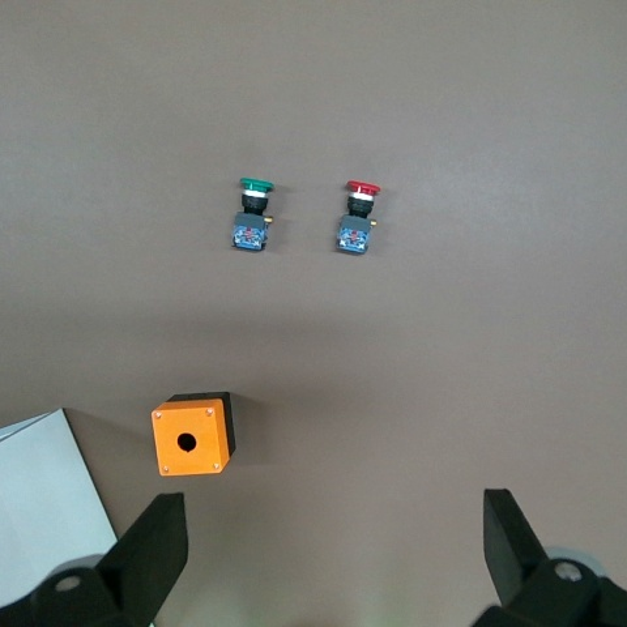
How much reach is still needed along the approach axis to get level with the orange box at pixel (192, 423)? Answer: 0.393 m.
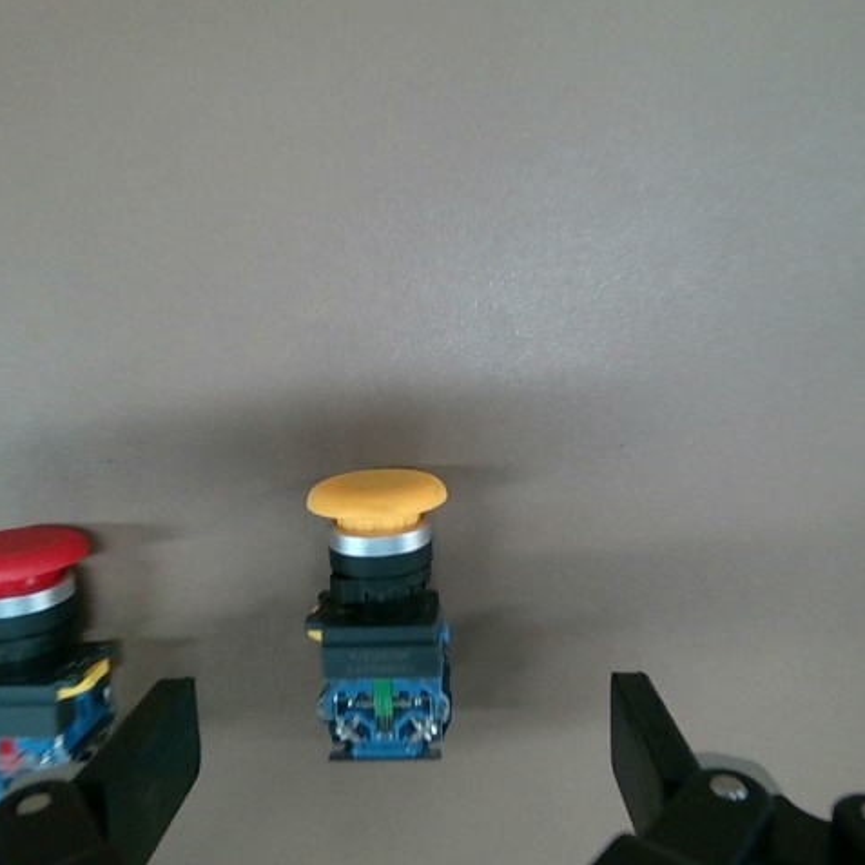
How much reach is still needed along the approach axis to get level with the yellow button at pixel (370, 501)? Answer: 0.034 m.
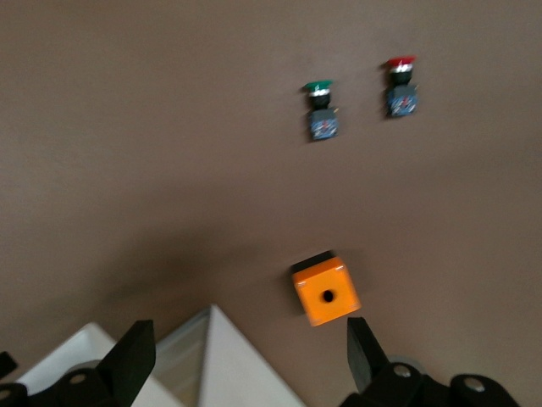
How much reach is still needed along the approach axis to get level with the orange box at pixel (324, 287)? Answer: 0.299 m.
